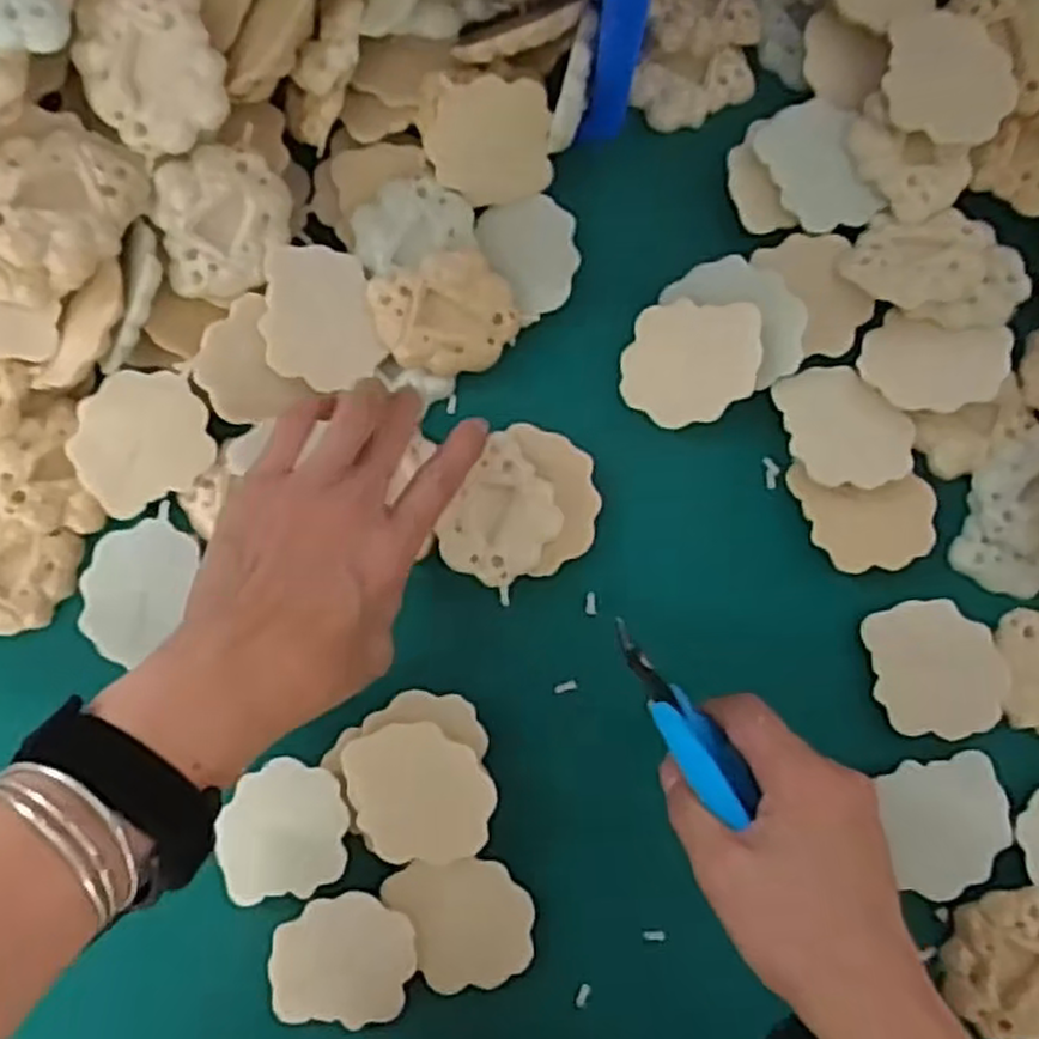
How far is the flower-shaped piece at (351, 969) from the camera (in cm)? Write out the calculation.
Edge pixels: (268, 960), (417, 960)
Real size ≈ 6.5 cm
Size in pixels = 417 - 268 = 149 px
Focal length ≈ 940 px
Depth = focal length * real size / size in pixels = 940 * 6.5 / 149 = 41.0 cm
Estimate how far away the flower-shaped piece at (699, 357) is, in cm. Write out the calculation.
Edge pixels: (620, 362), (762, 362)
Real size ≈ 6.6 cm
Size in pixels = 762 - 620 = 142 px
Depth = focal length * real size / size in pixels = 940 * 6.6 / 142 = 43.7 cm
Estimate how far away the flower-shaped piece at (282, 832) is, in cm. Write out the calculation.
Edge pixels: (282, 756), (282, 897)
Real size ≈ 6.2 cm
Size in pixels = 897 - 756 = 141 px
Depth = focal length * real size / size in pixels = 940 * 6.2 / 141 = 41.3 cm
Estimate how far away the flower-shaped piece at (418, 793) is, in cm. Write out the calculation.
Edge pixels: (346, 794), (497, 794)
Real size ≈ 6.5 cm
Size in pixels = 497 - 346 = 151 px
Depth = focal length * real size / size in pixels = 940 * 6.5 / 151 = 40.5 cm
